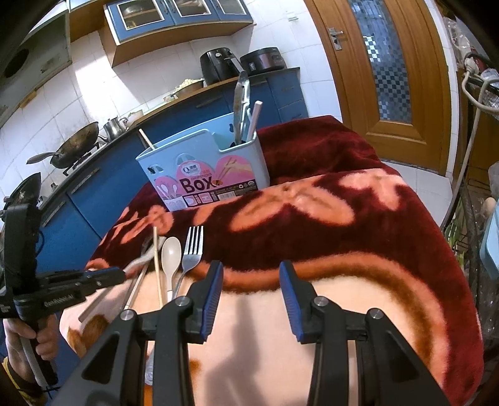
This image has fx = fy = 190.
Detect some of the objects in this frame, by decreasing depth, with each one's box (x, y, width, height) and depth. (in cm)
black rice cooker: [240, 47, 47, 29], 101.9 cm
black air fryer: [200, 48, 42, 37], 91.7 cm
silver metal kettle: [104, 117, 24, 24], 81.0 cm
blue wall cabinet: [67, 136, 81, 102], 57.6 cm
metal knife: [234, 71, 16, 74], 23.2 cm
light blue plastic box: [136, 113, 134, 77], 22.7 cm
beige spoon: [161, 237, 21, 66], 21.6 cm
silver fork: [172, 226, 32, 73], 20.9 cm
red floral blanket: [61, 117, 422, 289], 16.3 cm

